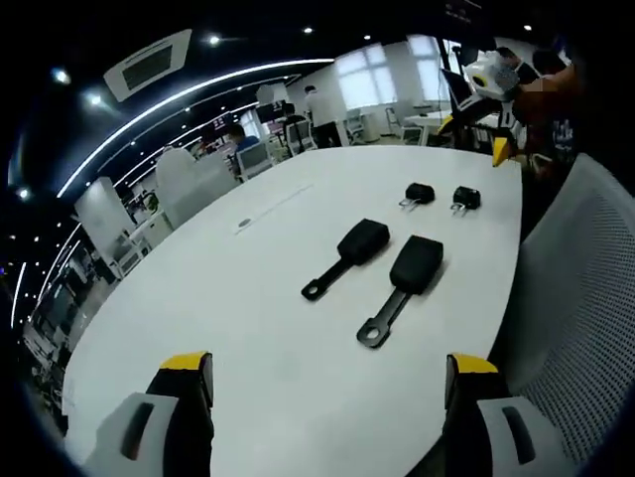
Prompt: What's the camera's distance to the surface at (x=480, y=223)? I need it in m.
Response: Approximately 0.272 metres.

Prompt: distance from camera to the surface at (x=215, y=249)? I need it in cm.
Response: Approximately 43.6 centimetres.

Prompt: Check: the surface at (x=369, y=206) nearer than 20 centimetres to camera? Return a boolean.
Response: False

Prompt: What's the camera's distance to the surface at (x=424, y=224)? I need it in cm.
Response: Approximately 30.9 centimetres.

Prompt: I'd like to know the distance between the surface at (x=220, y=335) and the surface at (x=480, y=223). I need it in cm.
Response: Approximately 42.8 centimetres.

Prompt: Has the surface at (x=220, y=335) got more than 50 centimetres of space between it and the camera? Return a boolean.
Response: False

